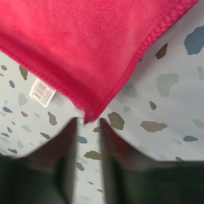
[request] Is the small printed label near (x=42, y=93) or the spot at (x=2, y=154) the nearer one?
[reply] small printed label near (x=42, y=93)
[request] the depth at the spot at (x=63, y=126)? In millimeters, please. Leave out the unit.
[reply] 121
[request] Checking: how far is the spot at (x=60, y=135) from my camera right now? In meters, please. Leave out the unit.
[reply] 0.106
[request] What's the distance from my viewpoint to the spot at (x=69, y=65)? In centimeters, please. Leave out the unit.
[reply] 16.0
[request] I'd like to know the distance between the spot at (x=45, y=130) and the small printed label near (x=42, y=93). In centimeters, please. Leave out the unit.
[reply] 5.8
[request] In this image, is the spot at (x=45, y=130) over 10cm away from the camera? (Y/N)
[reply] Y
